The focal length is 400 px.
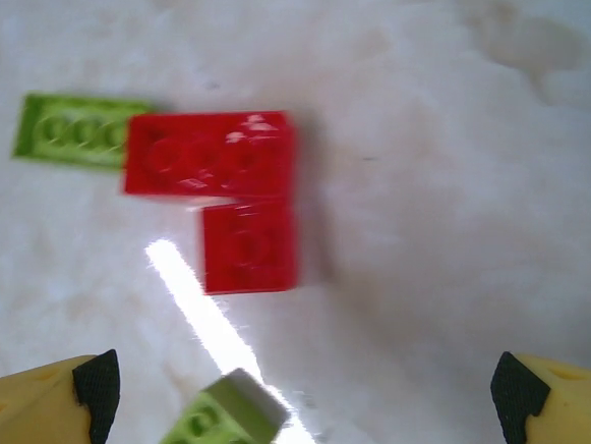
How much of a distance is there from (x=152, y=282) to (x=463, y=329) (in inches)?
5.00

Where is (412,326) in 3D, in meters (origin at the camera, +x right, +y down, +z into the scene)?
(0.043, 0.039, 0.147)

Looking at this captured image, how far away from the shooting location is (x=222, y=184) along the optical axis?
14.8cm

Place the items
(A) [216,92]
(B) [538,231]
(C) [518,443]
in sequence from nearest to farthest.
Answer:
(C) [518,443] → (B) [538,231] → (A) [216,92]

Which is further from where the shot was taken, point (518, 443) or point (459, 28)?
point (459, 28)

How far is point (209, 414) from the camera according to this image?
0.141 metres

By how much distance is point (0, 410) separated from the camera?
0.228 feet

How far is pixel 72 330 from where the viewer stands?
0.179 m

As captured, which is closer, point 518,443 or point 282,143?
point 518,443

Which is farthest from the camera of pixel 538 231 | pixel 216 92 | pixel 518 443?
pixel 216 92

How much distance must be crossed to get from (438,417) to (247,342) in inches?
3.01

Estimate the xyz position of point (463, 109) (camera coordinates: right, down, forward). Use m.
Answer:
(0.064, -0.043, 0.152)

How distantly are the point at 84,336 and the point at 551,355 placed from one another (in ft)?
0.614

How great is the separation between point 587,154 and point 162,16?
0.188m

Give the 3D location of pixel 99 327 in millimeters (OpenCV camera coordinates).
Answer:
(-86, 46, 176)

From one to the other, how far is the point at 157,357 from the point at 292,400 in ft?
0.197

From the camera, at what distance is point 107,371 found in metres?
0.090

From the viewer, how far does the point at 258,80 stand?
17.3cm

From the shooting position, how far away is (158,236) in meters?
0.175

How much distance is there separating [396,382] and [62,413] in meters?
0.110

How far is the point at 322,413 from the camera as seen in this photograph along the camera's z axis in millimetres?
151

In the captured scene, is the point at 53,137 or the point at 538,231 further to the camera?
the point at 53,137

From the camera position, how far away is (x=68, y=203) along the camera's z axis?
0.615 feet
